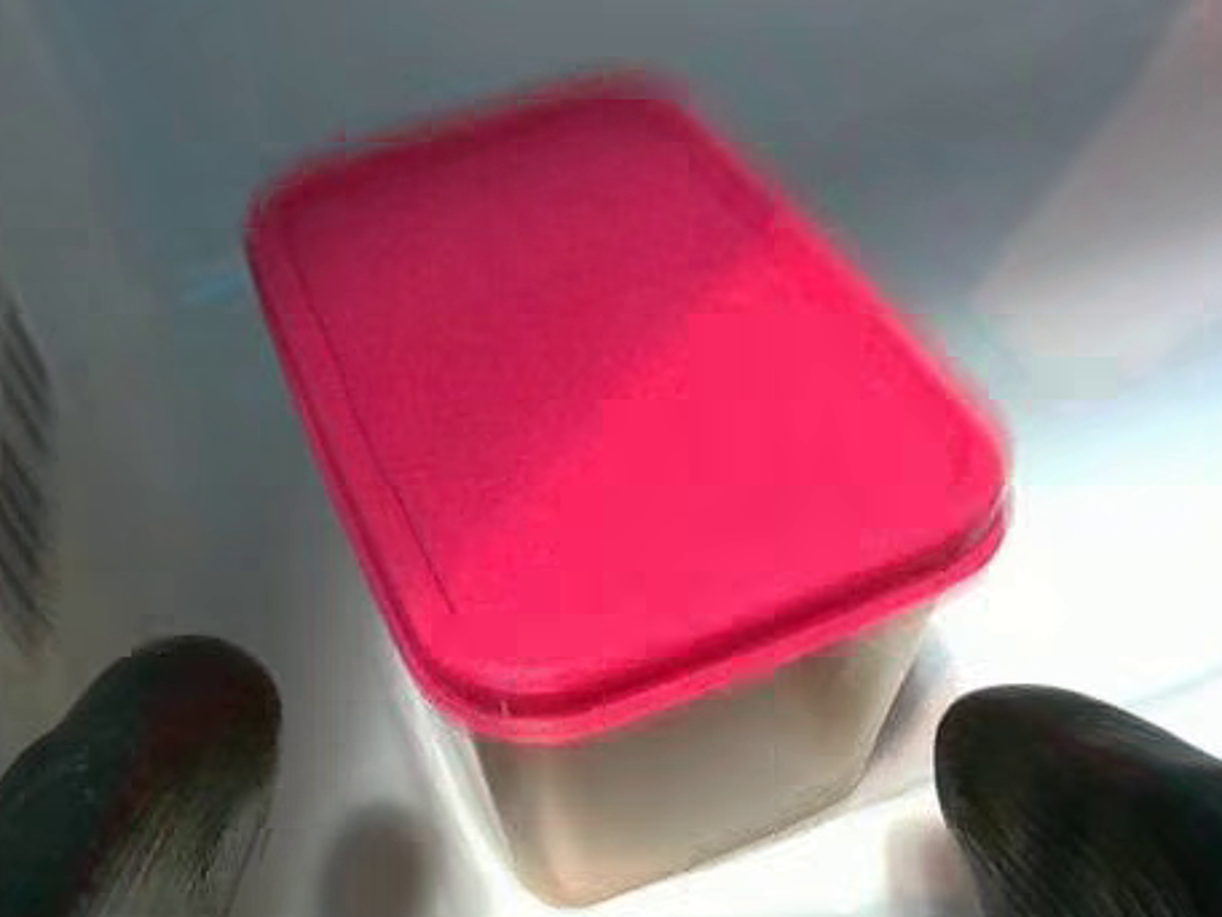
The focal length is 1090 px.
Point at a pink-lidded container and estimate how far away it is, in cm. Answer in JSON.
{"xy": [636, 454], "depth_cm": 9.9}
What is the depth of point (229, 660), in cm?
9.4
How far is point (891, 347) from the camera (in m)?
0.102
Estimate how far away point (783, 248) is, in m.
0.112
